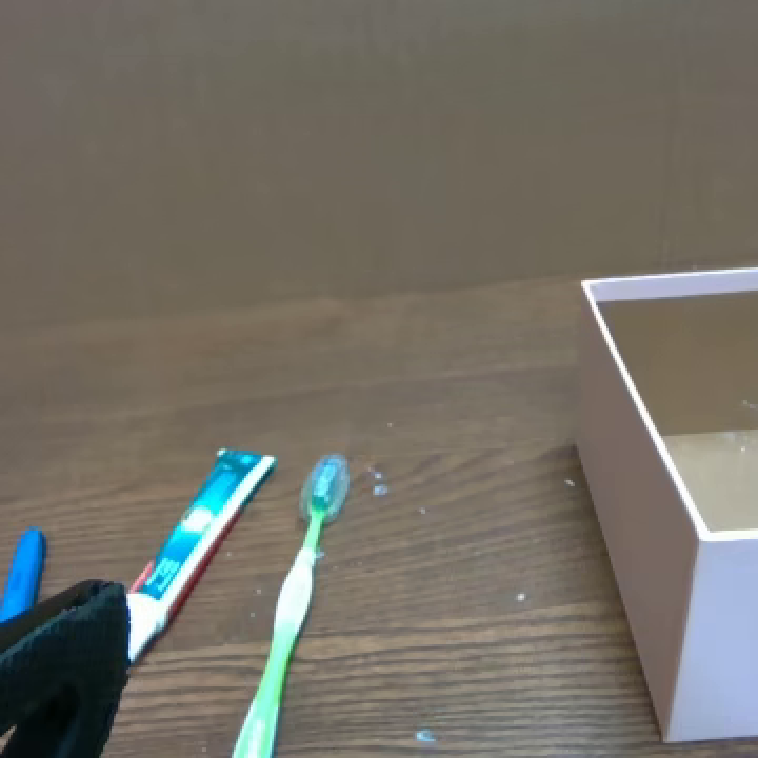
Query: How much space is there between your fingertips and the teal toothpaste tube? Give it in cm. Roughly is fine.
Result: 25 cm
